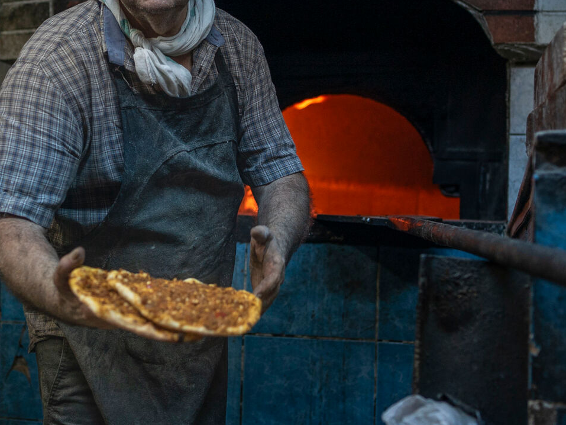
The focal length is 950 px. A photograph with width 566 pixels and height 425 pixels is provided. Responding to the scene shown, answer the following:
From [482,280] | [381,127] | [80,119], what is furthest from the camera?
[381,127]

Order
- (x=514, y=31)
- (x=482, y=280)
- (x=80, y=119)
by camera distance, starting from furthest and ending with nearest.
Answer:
1. (x=514, y=31)
2. (x=80, y=119)
3. (x=482, y=280)

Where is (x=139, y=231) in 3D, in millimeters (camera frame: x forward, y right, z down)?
(2365, -362, 49)

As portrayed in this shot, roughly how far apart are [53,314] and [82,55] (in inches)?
29.8

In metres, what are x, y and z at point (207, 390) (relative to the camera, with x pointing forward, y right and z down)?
(2.42, -0.19, 0.45)

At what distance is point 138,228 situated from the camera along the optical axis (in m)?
2.36

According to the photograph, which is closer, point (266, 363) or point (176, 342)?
point (176, 342)

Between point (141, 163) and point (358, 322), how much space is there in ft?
5.49

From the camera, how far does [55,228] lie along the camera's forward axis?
91.7 inches

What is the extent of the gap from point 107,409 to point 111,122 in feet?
2.28

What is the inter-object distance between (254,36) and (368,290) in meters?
1.47

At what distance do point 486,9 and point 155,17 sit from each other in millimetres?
1821

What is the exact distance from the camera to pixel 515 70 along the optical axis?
3761 mm

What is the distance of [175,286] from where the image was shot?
1900mm

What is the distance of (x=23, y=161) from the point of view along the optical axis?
209cm

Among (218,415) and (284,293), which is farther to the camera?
(284,293)

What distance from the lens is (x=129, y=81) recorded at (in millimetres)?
2364

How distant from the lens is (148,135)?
93.5 inches

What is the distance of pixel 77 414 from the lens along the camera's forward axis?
2.31 meters

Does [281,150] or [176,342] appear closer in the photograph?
[176,342]

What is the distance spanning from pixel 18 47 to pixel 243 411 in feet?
5.73

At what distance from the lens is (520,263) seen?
4.78 feet

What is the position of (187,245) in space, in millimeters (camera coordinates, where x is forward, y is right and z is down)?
(2418, -244, 86)
